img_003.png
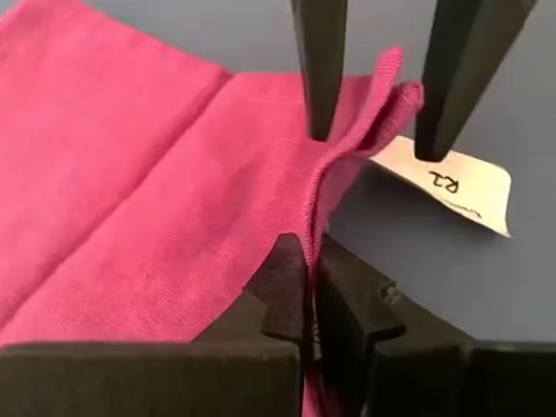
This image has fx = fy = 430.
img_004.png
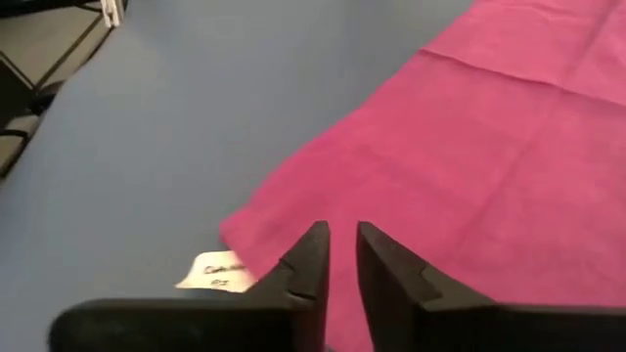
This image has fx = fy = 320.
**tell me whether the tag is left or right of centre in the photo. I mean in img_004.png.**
Left.

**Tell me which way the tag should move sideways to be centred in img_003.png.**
Left.

